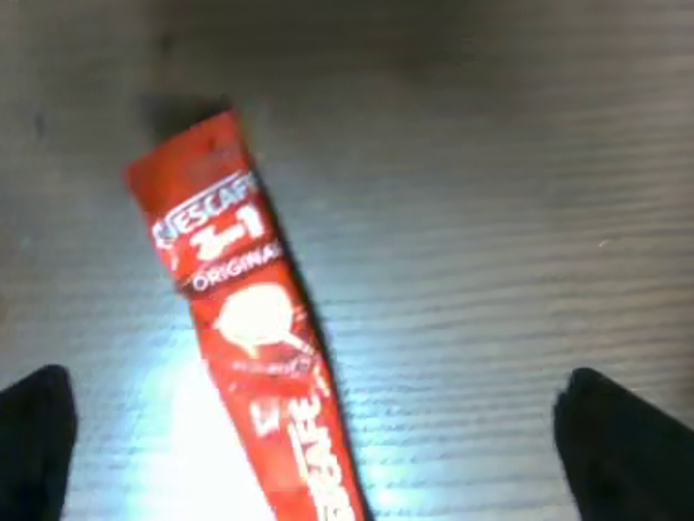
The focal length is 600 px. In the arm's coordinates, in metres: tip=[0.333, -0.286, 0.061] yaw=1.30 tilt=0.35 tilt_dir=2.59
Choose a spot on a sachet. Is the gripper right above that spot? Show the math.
Sachet: at (245, 302)
Spot straight below the gripper: (284, 290)
Error right in the picture ≈ -0.010 m
Error up in the picture ≈ -0.003 m
Picture right, in the arm's axes = (cos(yaw), sin(yaw)) = (cos(1.30), sin(1.30)) = (0.267, 0.964)
Picture up, in the arm's axes = (-sin(yaw), cos(yaw)) = (-0.964, 0.267)
Move = error right · picture right + error up · picture up = -0.010 · (0.267, 0.964) + (-0.003) · (-0.964, 0.267) = (0.000, -0.010) m
New position = tip + move = (0.333, -0.286) + (0.000, -0.010) = (0.333, -0.296) m
Length of the move = √(0.000² + (-0.010)²) = 0.010 m
Lined up (within 0.02 m)? 0.010 < 0.02, so yes
